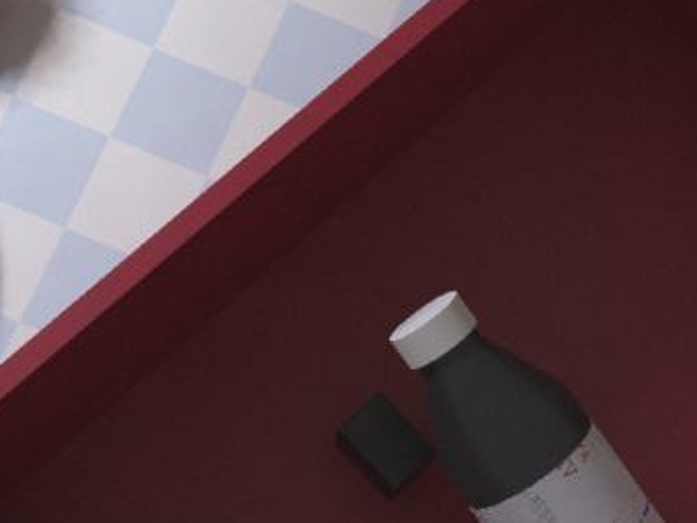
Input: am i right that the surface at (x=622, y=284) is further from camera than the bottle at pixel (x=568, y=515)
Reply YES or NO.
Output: YES
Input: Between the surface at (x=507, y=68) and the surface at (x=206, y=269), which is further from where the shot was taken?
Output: surface at (x=507, y=68)
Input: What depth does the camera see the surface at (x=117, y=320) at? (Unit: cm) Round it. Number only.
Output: 65
